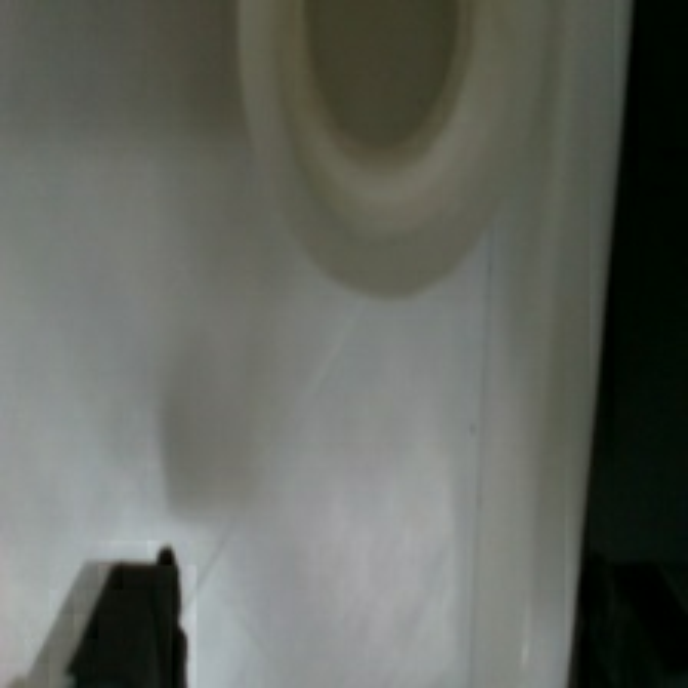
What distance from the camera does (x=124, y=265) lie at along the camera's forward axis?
8.6cm

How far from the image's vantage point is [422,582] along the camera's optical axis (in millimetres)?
98

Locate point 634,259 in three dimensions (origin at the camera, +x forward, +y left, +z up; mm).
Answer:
(75, -44, 7)

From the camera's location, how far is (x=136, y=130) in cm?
8.1

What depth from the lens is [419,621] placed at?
0.100 m

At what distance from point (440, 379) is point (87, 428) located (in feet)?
0.220

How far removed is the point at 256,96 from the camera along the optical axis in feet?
0.261

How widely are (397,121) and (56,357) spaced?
0.218ft

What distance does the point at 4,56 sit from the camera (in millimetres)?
79

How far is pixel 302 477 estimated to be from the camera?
0.094m

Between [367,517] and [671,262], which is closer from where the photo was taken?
[671,262]

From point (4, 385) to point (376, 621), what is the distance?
76mm

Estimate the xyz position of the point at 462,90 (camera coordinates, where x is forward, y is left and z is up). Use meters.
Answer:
(0.078, -0.018, 0.023)

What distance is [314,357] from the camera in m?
0.089

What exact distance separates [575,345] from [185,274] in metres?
0.066

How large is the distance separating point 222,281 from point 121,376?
0.88 inches

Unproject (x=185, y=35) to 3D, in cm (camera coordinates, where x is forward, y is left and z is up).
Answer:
(7.8, 2.6, 2.7)

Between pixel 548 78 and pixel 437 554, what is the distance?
0.178 feet

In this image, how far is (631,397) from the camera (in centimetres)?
7.9
